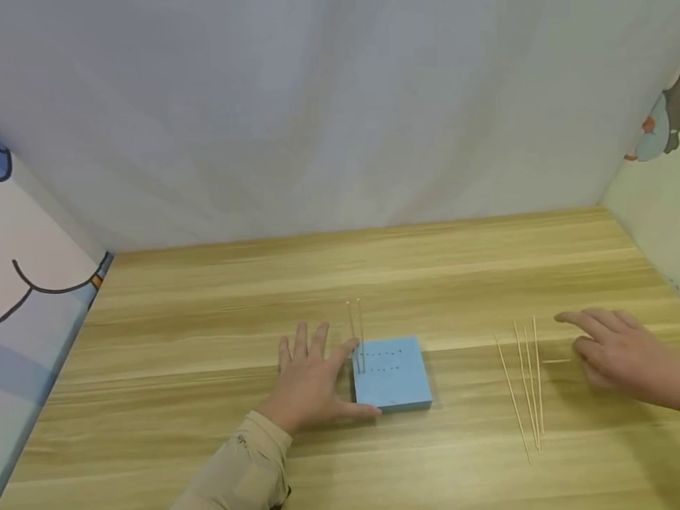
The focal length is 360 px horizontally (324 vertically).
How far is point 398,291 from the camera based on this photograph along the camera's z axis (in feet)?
2.016

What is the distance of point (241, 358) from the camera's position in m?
0.567

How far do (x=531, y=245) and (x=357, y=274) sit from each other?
324 mm

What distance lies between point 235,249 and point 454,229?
42.7 cm

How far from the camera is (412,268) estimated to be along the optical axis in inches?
25.16

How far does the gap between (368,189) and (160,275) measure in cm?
43.3

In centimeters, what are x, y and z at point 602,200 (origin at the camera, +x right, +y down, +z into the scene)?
(51.9, -11.9, 69.9)

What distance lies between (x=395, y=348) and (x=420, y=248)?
0.769ft

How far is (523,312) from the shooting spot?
578mm

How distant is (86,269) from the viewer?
0.689 metres

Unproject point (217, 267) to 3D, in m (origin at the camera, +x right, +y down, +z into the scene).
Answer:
(-0.229, 0.026, 0.686)

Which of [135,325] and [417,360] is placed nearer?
[417,360]

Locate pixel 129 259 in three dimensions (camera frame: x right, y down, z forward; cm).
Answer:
(-41.7, 0.9, 73.0)

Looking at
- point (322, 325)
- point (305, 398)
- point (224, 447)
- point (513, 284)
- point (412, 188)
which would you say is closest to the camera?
point (224, 447)

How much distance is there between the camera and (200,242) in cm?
73.7

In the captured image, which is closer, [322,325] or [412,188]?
[322,325]

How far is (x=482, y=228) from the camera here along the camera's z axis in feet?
2.247

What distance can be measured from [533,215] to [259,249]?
54.5 cm

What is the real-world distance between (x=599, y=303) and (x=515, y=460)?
314 mm

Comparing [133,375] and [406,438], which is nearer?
[406,438]

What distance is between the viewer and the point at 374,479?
444 mm

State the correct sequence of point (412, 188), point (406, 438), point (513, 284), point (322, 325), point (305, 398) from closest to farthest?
point (305, 398) → point (406, 438) → point (322, 325) → point (513, 284) → point (412, 188)

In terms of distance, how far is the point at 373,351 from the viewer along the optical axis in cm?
51.1
